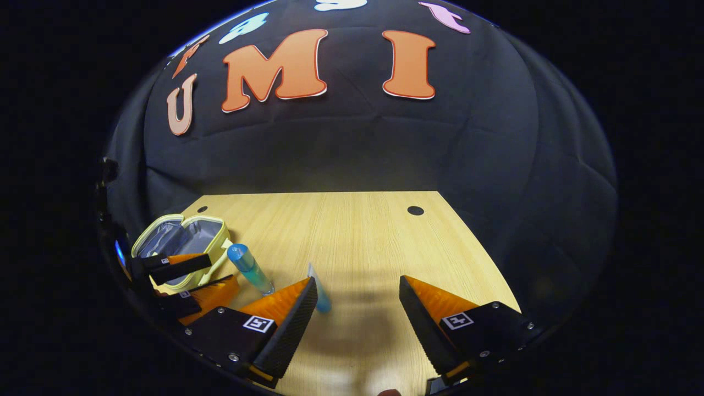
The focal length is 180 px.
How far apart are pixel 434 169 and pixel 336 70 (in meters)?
0.506

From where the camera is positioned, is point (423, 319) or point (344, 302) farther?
point (344, 302)

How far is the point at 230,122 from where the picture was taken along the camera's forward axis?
44.9 centimetres

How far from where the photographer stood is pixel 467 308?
74mm

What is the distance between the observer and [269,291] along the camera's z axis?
0.282 meters

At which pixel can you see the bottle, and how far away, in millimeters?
(248, 268), 231 millimeters

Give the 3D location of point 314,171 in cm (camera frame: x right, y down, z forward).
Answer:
(-13.5, -12.7, 60.9)

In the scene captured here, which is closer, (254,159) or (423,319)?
(423,319)

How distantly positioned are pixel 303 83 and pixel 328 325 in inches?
25.99

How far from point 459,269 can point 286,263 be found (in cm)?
38.9

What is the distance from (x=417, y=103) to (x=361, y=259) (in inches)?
20.70

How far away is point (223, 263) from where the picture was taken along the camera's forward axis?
0.339 metres

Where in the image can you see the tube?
(319, 291)

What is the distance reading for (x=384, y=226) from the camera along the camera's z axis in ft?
1.562

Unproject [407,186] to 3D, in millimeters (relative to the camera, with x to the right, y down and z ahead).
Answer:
(210, -70, 655)

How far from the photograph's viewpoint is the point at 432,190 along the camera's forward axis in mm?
668

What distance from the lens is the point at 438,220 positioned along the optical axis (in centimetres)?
48.3

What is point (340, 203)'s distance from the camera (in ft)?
1.931
